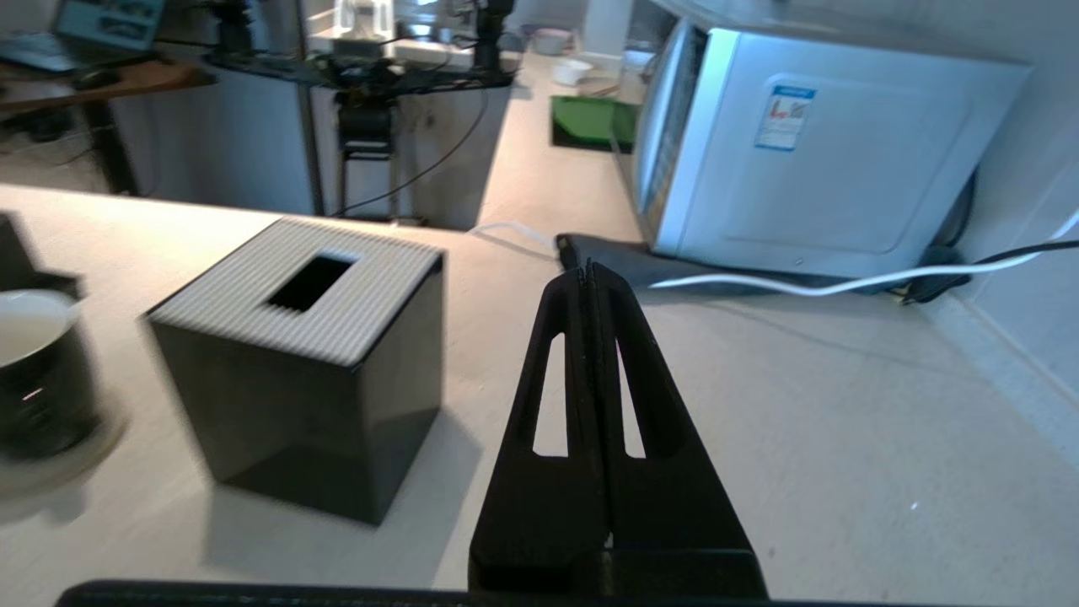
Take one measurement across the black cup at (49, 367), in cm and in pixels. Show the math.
Actual size ≈ 11.6 cm
Opposite edges: (49, 291), (49, 456)
Apparent size = 456 − 291 = 165 px
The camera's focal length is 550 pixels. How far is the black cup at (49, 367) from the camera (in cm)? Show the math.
Distance from the camera = focal length × actual size / apparent size = 550 × 11.6 / 165 = 38.7 cm
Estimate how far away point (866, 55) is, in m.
0.543
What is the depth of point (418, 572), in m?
0.347
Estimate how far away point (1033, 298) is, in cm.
55.7
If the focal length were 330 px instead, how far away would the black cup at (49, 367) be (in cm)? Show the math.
Distance from the camera = focal length × actual size / apparent size = 330 × 11.6 / 165 = 23.2 cm
